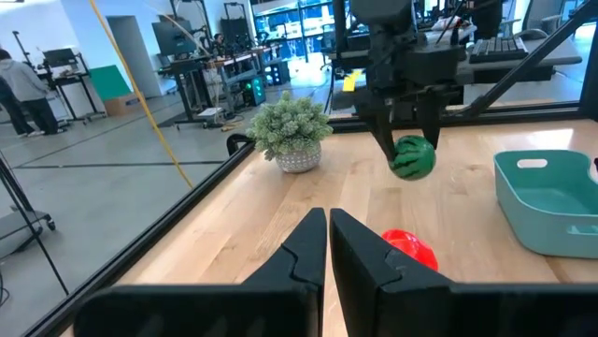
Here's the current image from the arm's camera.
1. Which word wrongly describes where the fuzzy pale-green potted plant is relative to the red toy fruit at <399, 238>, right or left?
Right
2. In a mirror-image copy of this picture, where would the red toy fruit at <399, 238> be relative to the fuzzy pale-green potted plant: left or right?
Left
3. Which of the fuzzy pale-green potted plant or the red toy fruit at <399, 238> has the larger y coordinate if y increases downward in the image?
The red toy fruit
